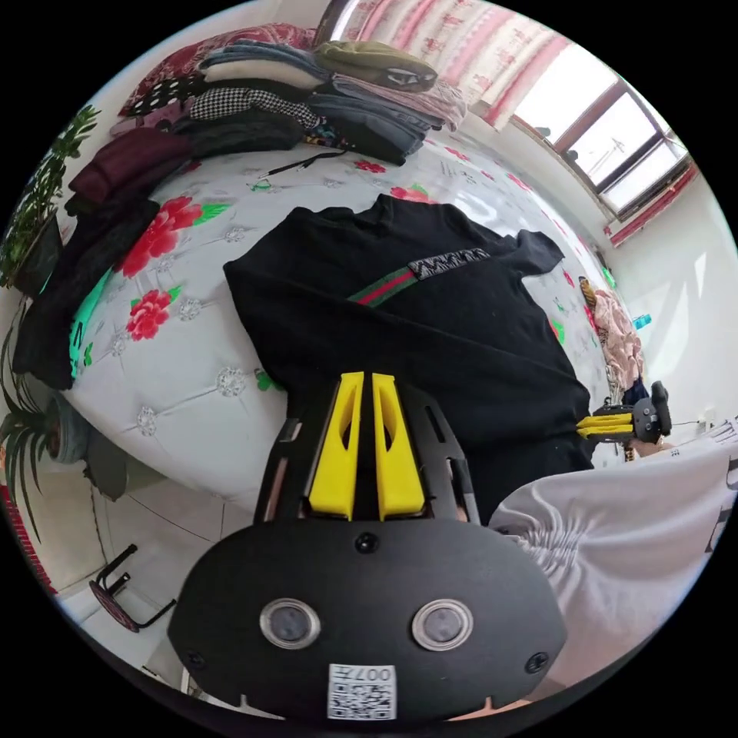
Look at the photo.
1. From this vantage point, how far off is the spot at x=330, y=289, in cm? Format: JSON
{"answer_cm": 24.4}
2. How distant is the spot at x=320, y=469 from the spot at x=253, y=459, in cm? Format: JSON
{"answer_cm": 15.3}
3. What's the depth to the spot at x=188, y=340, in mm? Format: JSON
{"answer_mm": 189}
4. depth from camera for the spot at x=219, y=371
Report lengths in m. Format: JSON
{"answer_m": 0.191}
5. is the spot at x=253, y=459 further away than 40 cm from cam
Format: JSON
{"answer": false}
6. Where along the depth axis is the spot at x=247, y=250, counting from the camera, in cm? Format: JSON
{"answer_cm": 23.8}
